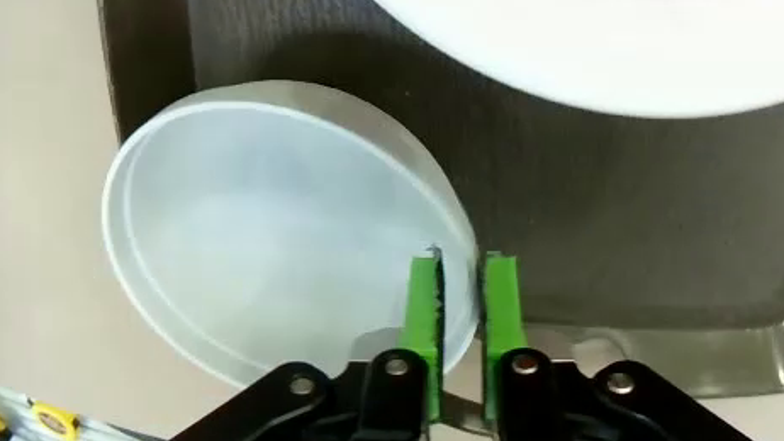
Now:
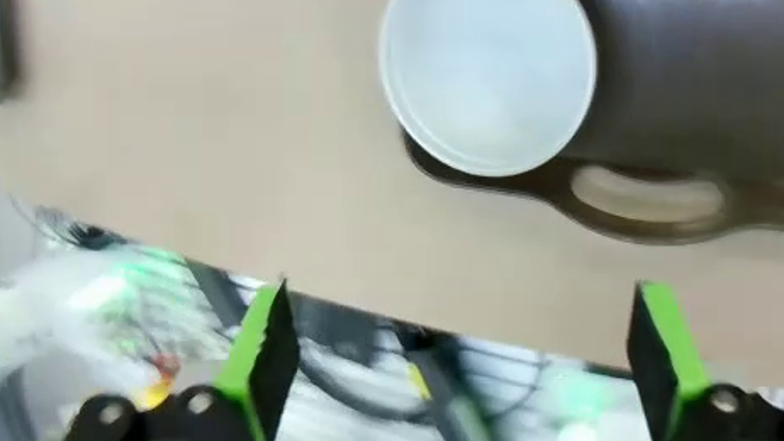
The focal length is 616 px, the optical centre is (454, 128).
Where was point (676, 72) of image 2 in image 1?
[578, 219]
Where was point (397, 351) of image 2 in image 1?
hidden
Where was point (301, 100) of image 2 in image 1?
[16, 219]
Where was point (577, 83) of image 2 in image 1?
hidden
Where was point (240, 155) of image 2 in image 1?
out of view
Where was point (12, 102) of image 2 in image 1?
out of view
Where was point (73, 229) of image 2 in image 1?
out of view
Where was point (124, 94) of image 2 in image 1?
out of view
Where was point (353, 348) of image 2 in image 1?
hidden
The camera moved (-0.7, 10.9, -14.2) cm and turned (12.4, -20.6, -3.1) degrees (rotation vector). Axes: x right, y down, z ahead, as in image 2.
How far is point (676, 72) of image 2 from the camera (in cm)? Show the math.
Same point in image 1: (578, 219)
Lens distortion: too large to triangulate
Estimated depth ≈ 31.4 cm
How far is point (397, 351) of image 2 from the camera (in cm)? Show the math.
Same point in image 1: hidden, so can't triangulate
Estimated depth ≈ 63.8 cm
